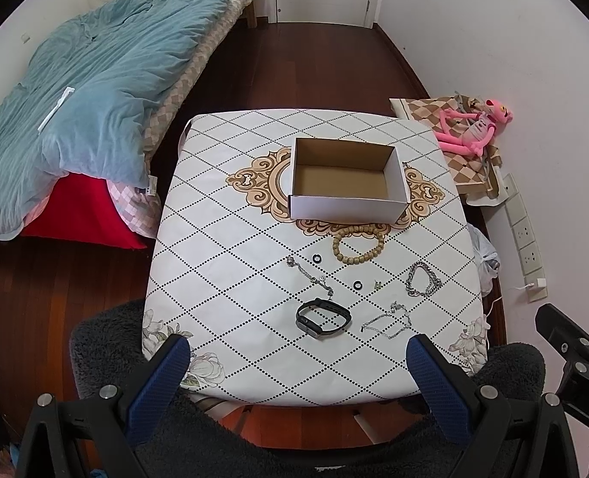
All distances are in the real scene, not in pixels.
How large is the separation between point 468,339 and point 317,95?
132.8 centimetres

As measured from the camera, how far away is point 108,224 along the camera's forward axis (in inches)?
22.55

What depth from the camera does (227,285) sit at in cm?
38.3

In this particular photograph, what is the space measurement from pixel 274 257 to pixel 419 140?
0.423 m

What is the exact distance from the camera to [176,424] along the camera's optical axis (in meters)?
0.261

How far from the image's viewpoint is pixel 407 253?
40.8 cm

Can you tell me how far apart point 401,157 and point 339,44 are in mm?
1734

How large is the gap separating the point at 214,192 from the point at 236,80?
1.253 m

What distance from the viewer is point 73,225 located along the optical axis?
59.2 cm

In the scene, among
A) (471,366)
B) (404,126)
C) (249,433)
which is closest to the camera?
(471,366)

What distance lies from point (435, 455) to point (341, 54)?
206.4 cm

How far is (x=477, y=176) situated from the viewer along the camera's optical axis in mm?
760

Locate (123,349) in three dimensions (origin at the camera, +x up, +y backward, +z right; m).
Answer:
(-0.155, -0.301, -0.250)

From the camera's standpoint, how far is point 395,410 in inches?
25.93

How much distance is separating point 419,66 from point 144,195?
5.326ft

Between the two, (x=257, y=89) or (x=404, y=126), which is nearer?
(x=404, y=126)

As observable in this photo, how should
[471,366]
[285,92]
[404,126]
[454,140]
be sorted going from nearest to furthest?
1. [471,366]
2. [404,126]
3. [454,140]
4. [285,92]

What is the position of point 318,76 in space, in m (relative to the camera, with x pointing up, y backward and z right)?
(0.977, -1.360, 0.140)

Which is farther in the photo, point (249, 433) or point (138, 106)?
point (249, 433)

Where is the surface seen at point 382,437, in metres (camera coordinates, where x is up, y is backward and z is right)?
(-0.617, -0.618, 0.278)

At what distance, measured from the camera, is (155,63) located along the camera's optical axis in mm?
510

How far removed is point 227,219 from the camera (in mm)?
429
